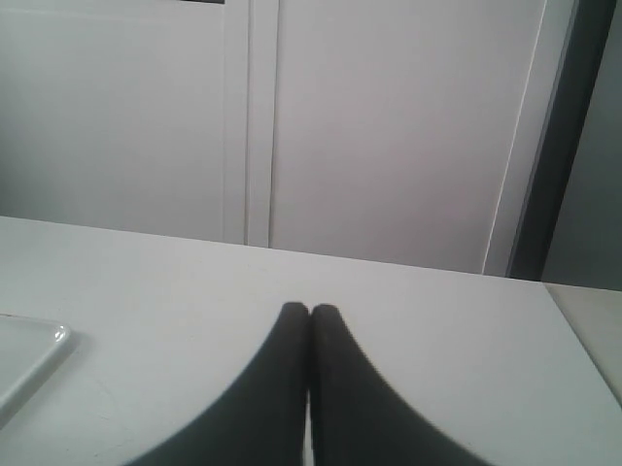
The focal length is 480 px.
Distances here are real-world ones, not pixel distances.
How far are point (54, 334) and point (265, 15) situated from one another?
2.507 feet

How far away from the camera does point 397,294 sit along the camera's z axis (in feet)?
2.181

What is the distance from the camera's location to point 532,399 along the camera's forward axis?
492 mm

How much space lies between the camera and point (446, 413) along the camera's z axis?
0.469m

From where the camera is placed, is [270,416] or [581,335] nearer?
[270,416]

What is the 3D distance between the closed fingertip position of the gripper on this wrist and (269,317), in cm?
49.0

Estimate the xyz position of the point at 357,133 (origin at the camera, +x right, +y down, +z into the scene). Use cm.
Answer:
(10.8, -17.9, 108.9)

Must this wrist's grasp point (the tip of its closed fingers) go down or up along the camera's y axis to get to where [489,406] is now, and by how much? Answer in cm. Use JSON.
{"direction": "down", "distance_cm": 16.1}

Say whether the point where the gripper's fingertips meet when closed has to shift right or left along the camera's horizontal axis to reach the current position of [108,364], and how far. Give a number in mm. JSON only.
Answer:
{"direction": "left", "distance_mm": 210}

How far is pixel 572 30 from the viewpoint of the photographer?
954 millimetres

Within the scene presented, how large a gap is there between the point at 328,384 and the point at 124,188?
1.213 metres

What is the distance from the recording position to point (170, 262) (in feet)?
2.342

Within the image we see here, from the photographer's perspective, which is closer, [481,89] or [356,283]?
[356,283]

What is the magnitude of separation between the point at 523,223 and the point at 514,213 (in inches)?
1.48

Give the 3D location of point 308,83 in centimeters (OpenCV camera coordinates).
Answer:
(-0.2, -28.5, 106.4)

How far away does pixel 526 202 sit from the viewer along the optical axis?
107.5 centimetres

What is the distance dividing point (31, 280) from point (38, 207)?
69.2cm

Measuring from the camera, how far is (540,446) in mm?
438

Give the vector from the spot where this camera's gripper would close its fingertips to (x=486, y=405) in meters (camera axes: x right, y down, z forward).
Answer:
(0.177, 0.161, 0.361)

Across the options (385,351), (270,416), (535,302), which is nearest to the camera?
(270,416)

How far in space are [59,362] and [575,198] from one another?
3.137 feet

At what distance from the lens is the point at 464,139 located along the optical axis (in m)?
1.069

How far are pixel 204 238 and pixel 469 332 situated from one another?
0.787 metres

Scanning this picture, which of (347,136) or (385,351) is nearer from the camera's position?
(385,351)

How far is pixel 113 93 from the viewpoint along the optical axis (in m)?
1.119

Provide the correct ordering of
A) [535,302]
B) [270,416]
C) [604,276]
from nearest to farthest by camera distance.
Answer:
1. [270,416]
2. [535,302]
3. [604,276]

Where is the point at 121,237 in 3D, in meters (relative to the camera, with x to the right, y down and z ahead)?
(-0.305, 0.041, 0.783)
